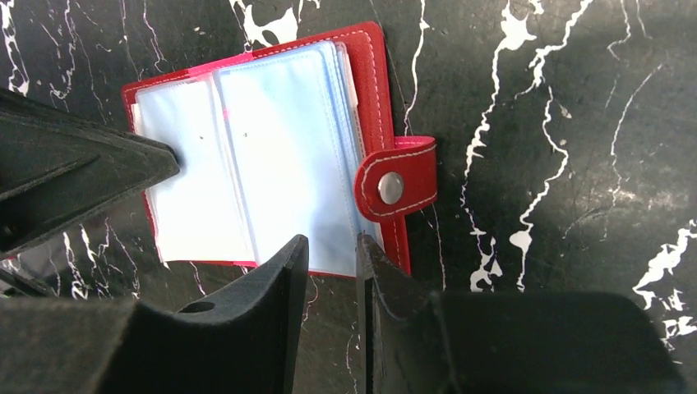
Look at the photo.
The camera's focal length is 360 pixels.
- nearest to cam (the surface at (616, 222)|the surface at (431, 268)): The surface at (616, 222).
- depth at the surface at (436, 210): 0.139 m.
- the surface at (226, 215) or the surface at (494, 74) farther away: The surface at (226, 215).
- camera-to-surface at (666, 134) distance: 0.100 m.
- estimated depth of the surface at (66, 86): 0.227 m.
